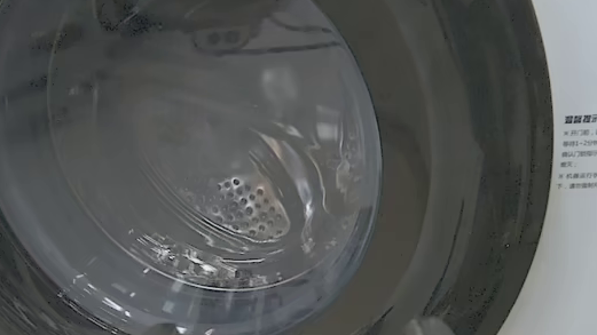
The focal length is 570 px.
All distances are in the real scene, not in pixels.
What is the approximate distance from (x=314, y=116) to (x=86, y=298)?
244mm

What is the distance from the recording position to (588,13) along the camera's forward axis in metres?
0.344

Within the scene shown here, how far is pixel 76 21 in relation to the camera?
15.94 inches

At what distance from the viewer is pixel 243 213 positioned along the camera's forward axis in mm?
431

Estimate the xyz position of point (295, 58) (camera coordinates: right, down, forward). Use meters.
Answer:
(-0.003, -0.068, 0.380)

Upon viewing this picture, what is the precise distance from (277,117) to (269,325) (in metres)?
0.154

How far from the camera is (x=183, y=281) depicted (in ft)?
1.449

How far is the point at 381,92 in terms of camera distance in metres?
0.349

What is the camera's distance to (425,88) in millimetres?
336

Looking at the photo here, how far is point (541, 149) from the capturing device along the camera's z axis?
12.69 inches

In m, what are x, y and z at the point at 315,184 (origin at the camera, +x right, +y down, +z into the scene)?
(0.011, 0.012, 0.404)

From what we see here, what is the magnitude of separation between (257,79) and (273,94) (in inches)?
0.56

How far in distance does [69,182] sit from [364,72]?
254 mm

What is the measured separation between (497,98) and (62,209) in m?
0.338

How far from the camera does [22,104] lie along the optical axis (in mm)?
434

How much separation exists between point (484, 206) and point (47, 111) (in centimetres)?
32.3

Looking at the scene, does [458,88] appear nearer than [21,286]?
Yes

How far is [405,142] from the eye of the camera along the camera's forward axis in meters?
0.352

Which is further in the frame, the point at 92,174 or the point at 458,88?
the point at 92,174

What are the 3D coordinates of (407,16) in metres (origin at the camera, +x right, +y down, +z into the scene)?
(0.058, -0.080, 0.327)
